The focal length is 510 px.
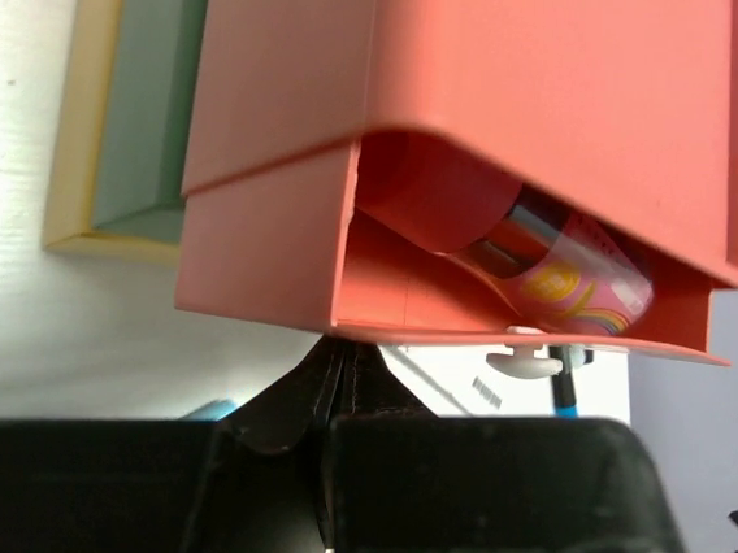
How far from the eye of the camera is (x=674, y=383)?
2.252 ft

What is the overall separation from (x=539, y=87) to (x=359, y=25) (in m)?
0.04

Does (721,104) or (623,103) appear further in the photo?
(721,104)

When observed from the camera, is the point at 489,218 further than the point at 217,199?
Yes

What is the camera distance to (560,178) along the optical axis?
0.09 metres

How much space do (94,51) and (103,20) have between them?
0.01 metres

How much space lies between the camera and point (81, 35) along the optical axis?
22.7 centimetres

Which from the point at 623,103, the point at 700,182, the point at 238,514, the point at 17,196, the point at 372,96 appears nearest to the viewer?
the point at 238,514

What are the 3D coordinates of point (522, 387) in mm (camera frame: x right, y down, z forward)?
(150, 108, 496)

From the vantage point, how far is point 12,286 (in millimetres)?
215

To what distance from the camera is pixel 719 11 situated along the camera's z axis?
0.18 meters

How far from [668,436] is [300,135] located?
783 mm

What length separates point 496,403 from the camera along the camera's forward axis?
0.46 m

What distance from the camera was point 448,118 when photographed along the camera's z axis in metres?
0.07

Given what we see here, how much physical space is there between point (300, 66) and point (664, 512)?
0.255 ft

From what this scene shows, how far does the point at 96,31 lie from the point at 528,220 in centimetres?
19.0

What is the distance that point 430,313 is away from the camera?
18.2 cm

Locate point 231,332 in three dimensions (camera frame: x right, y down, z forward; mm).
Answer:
(-77, 32, 285)

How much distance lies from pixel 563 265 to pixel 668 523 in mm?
123

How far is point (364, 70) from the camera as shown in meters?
0.07

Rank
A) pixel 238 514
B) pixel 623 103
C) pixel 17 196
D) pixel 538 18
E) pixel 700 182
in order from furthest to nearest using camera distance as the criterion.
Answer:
1. pixel 17 196
2. pixel 700 182
3. pixel 623 103
4. pixel 538 18
5. pixel 238 514

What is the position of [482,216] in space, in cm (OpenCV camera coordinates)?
(2.9, -1.5, 12.9)

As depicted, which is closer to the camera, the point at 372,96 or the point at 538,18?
the point at 372,96
